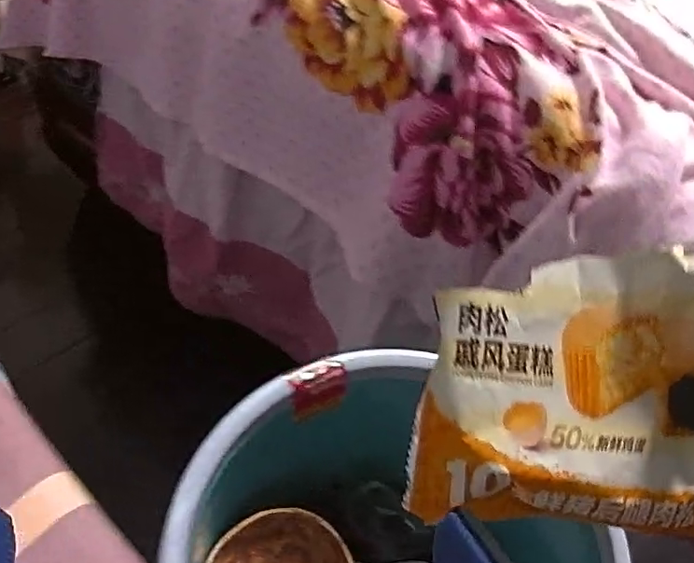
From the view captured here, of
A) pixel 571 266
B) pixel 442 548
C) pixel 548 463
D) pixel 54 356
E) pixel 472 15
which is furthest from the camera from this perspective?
pixel 54 356

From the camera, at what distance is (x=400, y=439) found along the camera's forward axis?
13.29 inches

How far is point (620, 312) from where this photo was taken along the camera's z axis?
199mm

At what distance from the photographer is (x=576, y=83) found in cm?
31.6

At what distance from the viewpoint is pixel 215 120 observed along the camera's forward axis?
0.453 metres

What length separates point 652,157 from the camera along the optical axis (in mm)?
287

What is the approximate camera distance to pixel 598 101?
30.5 centimetres

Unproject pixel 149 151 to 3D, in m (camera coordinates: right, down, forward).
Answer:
(-0.203, -0.143, 0.572)

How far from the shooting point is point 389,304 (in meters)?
0.407

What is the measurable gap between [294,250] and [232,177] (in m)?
0.085

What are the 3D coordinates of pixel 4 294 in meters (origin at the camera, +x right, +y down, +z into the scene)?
(-0.560, 0.008, 0.824)

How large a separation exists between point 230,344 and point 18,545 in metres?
0.702

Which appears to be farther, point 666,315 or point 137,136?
point 137,136

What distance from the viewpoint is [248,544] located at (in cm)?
30.8

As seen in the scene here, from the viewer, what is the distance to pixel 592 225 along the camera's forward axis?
297mm

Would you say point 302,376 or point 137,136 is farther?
point 137,136

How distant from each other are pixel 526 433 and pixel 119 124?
54.8 cm

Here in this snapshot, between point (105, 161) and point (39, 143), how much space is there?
627mm

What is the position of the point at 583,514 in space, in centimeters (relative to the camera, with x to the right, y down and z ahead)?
(8.9, 7.8, 18.2)

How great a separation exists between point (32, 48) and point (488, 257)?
565 mm

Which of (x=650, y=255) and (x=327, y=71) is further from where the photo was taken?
(x=327, y=71)

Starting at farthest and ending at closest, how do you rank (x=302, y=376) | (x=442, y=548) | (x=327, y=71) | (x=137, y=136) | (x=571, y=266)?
(x=137, y=136)
(x=327, y=71)
(x=302, y=376)
(x=571, y=266)
(x=442, y=548)

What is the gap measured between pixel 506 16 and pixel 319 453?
315mm
